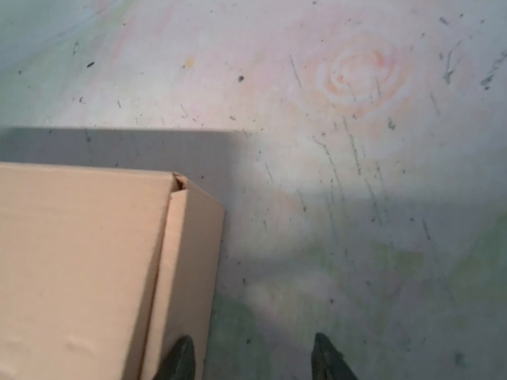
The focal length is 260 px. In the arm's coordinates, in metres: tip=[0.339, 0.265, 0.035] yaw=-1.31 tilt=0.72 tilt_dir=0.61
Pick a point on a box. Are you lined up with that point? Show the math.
Box: pixel (43, 274)
Where the gripper would land if lowered straight down: (261, 332)
Gap right in the image ≈ -0.068 m
Gap up in the image ≈ 0.025 m
Image right, in the arm's axes = (cos(yaw), sin(yaw)) = (cos(-1.31), sin(-1.31)) = (0.258, -0.966)
Image up, in the arm's axes = (-sin(yaw), cos(yaw)) = (0.966, 0.258)
Move = gap right × image right + gap up × image up = -0.068 × (0.258, -0.966) + 0.025 × (0.966, 0.258) = (0.007, 0.072) m
Target = tip + move = (0.339, 0.265) + (0.007, 0.072) = (0.346, 0.337) m
Distance to move = √(0.007² + 0.072²) = 0.072 m
Lined up (within 0.02 m)? 0.072 ≥ 0.02, so no
